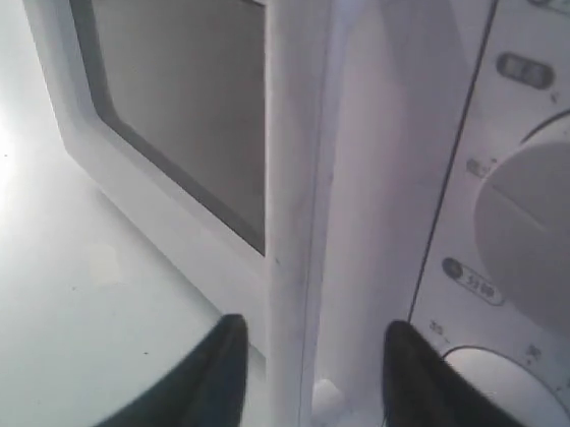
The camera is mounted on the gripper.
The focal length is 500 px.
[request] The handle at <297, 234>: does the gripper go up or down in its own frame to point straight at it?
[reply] Go up.
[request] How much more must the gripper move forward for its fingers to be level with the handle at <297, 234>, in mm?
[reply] Still 24 millimeters.
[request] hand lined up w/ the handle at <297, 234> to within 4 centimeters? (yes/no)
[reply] yes
